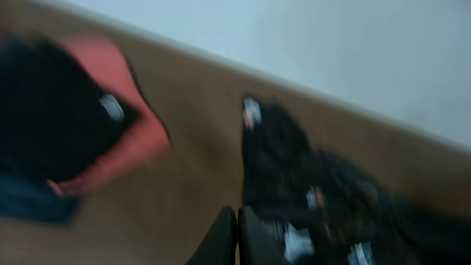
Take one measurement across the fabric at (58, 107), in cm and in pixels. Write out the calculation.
Actual size ≈ 16.5 cm
Opposite edges: (13, 161), (87, 74)
Size in the image = sqrt((87 - 13)^2 + (161 - 74)^2) = 114 px
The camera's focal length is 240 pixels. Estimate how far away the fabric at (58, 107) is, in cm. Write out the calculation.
Distance from the camera = focal length * actual size / size in the image = 240 * 16.5 / 114 = 34.7 cm
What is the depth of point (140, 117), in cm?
43.8
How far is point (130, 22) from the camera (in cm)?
60.4
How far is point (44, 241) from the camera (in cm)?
35.6
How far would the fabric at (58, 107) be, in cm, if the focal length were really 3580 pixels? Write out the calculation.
Distance from the camera = focal length * actual size / size in the image = 3580 * 16.5 / 114 = 518.2 cm
